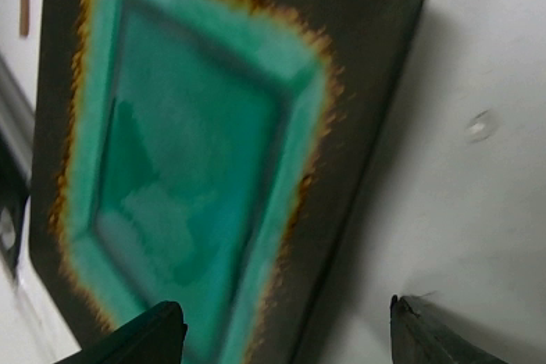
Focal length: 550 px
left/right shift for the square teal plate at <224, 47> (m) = left by 0.021
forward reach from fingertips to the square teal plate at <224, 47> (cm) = 8.2
